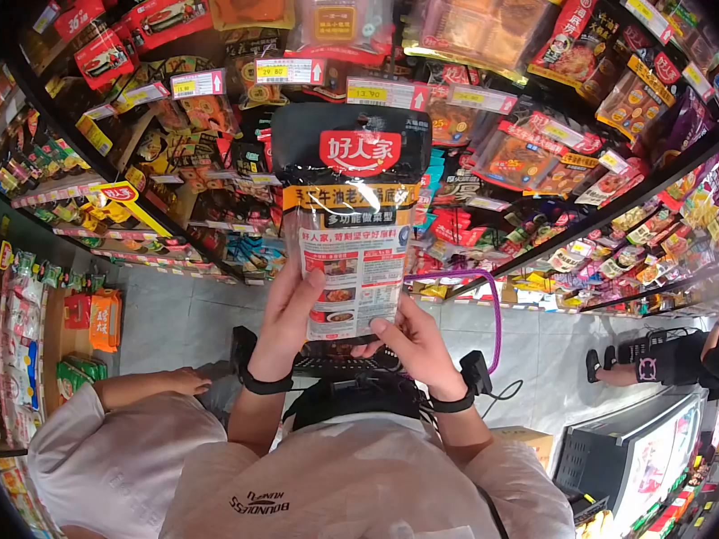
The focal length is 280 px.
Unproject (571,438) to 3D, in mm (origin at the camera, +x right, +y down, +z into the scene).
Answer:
(1490, 1184, 1230)

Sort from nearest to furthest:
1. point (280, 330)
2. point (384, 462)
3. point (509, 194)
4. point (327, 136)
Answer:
point (327, 136) → point (280, 330) → point (384, 462) → point (509, 194)

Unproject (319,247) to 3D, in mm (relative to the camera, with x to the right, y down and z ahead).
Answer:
(-34, -19, 236)

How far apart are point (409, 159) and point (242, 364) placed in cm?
30.0

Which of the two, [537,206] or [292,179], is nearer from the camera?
[292,179]

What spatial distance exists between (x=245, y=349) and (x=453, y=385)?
10.36 inches

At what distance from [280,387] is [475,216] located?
34.38 inches

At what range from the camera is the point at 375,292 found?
278 millimetres

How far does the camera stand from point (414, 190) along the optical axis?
24.3cm

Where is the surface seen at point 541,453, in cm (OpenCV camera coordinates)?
(103.4, 105.0, 105.5)

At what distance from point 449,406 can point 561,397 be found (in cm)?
188.3

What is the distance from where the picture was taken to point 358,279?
262 millimetres

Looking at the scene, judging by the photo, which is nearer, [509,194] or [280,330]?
[280,330]

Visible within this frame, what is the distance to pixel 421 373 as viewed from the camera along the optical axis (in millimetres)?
293

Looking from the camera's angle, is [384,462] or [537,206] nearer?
[384,462]

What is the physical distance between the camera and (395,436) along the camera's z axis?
1.168 ft

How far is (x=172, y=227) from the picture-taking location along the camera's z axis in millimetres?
775

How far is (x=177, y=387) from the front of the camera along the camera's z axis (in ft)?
1.90

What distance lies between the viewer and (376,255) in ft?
0.83

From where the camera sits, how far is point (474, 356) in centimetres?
35.3

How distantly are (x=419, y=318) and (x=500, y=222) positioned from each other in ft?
2.62

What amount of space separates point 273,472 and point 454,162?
78.2cm

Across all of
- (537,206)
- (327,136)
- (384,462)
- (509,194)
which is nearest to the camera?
(327,136)
